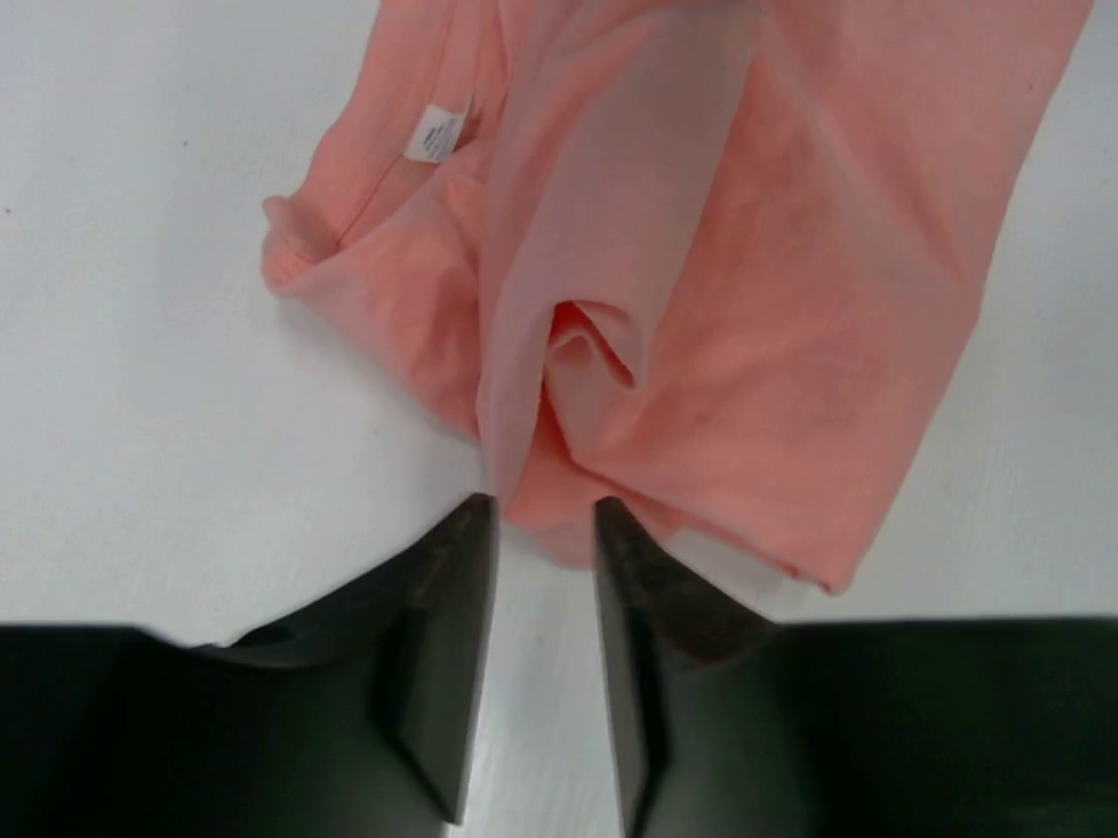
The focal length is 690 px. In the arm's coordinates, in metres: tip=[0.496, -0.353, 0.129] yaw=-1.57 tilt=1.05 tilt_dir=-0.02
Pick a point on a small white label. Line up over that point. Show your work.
Small white label: at (432, 144)
Spot straight below the gripper: (538, 513)
Offset right in the picture ≈ -0.040 m
Offset up in the picture ≈ 0.140 m
Picture right, in the arm's axes = (cos(yaw), sin(yaw)) = (cos(-1.57), sin(-1.57)) = (0.001, -1.000)
Picture up, in the arm's axes = (-sin(yaw), cos(yaw)) = (1.000, 0.001)
Move = offset right × picture right + offset up × picture up = -0.040 × (0.001, -1.000) + 0.140 × (1.000, 0.001) = (0.140, 0.040) m
Goal = tip + move = (0.496, -0.353) + (0.140, 0.040) = (0.636, -0.313) m
Length of the move = √(0.140² + 0.040²) = 0.146 m
Already lined up (within 0.02 m)? 0.146 ≥ 0.02, so no
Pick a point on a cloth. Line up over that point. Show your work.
Cloth: at (774, 173)
Spot straight below the gripper: (538, 513)
Offset right in the picture ≈ 0.081 m
Offset up in the picture ≈ 0.115 m
Picture right, in the arm's axes = (cos(yaw), sin(yaw)) = (cos(-1.57), sin(-1.57)) = (0.001, -1.000)
Picture up, in the arm's axes = (-sin(yaw), cos(yaw)) = (1.000, 0.001)
Move = offset right × picture right + offset up × picture up = 0.081 × (0.001, -1.000) + 0.115 × (1.000, 0.001) = (0.115, -0.081) m
Goal = tip + move = (0.496, -0.353) + (0.115, -0.081) = (0.611, -0.434) m
Length of the move = √(0.115² + (-0.081)²) = 0.141 m
Already lined up (within 0.02 m)? 0.141 ≥ 0.02, so no
